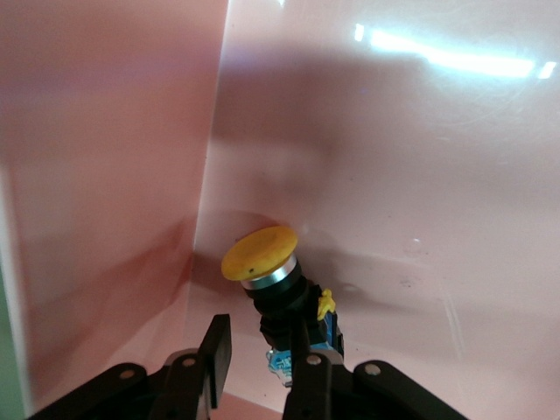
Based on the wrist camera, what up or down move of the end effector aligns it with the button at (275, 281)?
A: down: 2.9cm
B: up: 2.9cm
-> B
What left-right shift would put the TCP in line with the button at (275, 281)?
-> right: 0.8cm
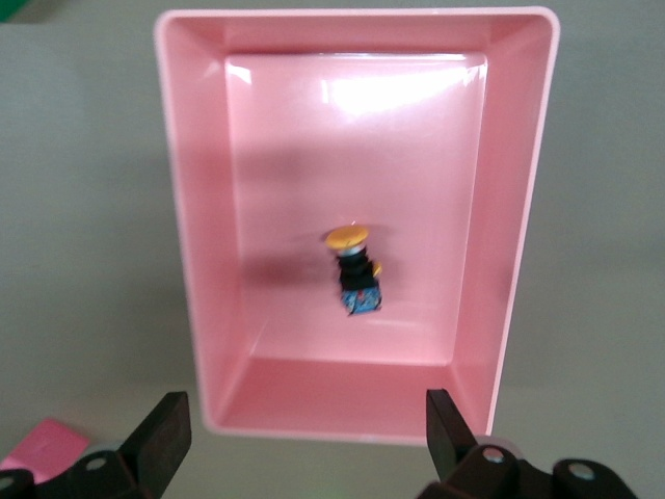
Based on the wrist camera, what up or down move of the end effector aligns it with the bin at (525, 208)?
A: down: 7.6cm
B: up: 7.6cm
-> B
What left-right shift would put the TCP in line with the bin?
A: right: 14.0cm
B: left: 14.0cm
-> A
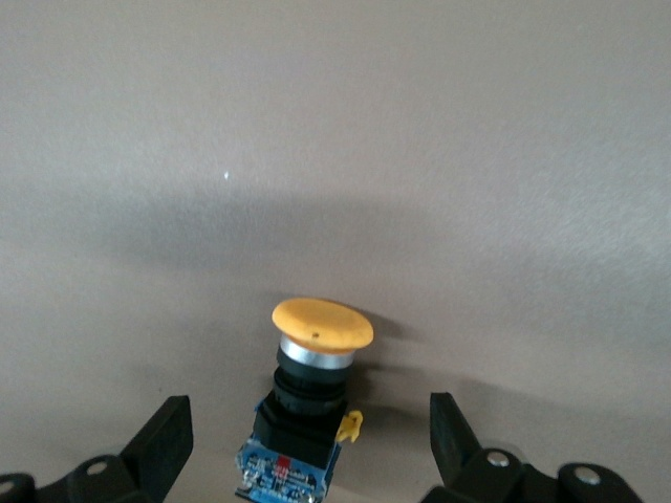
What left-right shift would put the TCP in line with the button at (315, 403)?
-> right: 0.2cm
